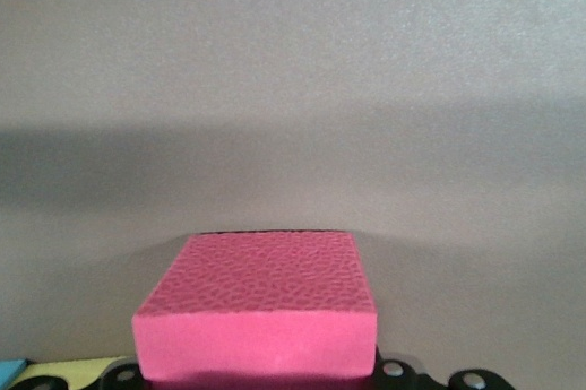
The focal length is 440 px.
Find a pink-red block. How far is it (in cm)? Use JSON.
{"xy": [273, 303], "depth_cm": 10.7}
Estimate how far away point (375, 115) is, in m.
0.16
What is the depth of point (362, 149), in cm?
16.1
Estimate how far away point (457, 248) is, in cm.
16.8
